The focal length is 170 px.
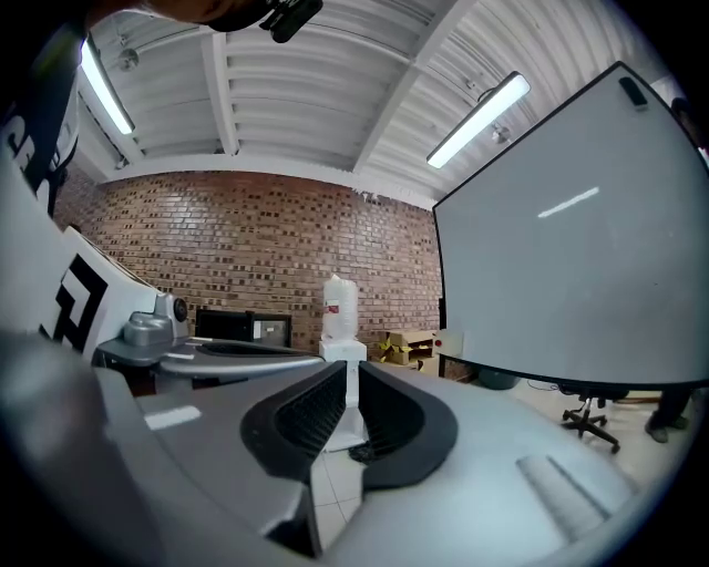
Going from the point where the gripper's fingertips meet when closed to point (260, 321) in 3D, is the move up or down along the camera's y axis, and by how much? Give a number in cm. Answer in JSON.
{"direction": "down", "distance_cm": 22.5}

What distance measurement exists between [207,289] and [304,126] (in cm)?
186.5

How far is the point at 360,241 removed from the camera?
1.703m

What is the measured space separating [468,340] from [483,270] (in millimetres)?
330

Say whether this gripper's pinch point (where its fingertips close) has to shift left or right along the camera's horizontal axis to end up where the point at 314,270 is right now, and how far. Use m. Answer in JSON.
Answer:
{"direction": "left", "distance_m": 0.324}

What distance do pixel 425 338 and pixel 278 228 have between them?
5.188ft

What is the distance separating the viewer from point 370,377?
0.297ft

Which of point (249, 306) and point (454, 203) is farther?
point (249, 306)

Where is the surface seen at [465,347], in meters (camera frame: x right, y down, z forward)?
(0.546, 0.324, 0.671)

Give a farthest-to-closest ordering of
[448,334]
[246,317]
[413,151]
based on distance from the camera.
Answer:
[413,151] > [246,317] > [448,334]

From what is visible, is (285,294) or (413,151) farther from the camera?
(413,151)

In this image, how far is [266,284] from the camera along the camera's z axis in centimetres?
133.1

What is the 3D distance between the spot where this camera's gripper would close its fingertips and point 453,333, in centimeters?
78.9

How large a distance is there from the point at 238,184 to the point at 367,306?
1796mm

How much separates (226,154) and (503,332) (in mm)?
2730

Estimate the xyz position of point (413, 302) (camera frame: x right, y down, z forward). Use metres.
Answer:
(0.702, 0.265, 1.788)

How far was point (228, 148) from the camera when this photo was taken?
1310 mm

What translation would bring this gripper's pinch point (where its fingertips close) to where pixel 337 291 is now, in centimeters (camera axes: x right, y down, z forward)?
(-9.0, 3.8, 108.6)

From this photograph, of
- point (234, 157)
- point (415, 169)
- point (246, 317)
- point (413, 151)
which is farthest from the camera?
point (415, 169)

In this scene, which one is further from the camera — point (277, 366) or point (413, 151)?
point (413, 151)

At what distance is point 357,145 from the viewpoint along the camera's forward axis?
166.6 cm

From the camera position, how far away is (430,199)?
7.408 ft

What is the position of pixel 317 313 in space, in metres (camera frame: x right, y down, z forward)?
(-0.292, 0.306, 1.432)

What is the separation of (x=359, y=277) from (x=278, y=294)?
76.2cm

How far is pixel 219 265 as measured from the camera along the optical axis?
121.7 centimetres

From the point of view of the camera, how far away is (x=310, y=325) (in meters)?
1.396

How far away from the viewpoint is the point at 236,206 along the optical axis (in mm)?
1340
